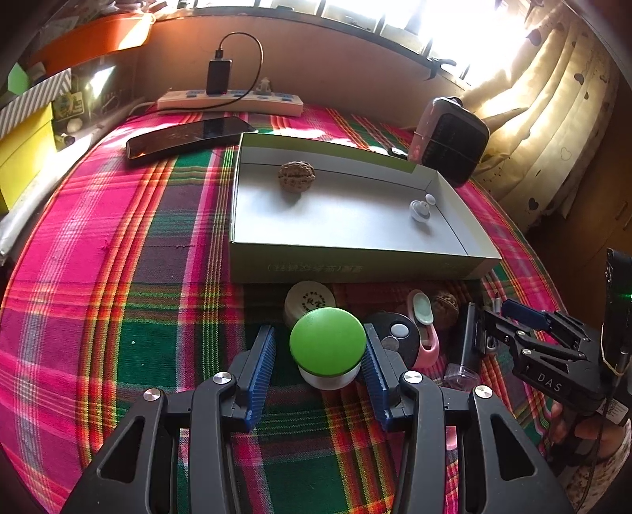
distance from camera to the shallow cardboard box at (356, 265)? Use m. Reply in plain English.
About 0.15 m.
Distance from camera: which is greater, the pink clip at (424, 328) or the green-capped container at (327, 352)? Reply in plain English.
The pink clip is further.
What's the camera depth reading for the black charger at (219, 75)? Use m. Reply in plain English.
About 0.28 m from the camera.
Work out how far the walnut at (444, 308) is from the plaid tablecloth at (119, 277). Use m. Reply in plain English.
Just about 0.22 m.
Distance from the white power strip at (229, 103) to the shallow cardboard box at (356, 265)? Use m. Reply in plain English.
I'd say 0.35 m.
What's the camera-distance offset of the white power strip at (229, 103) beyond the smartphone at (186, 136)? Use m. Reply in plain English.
The white power strip at (229, 103) is 0.09 m farther back.
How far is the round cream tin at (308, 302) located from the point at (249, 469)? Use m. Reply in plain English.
0.09 m
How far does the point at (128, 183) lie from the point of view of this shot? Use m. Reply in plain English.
Roughly 0.17 m from the viewpoint.
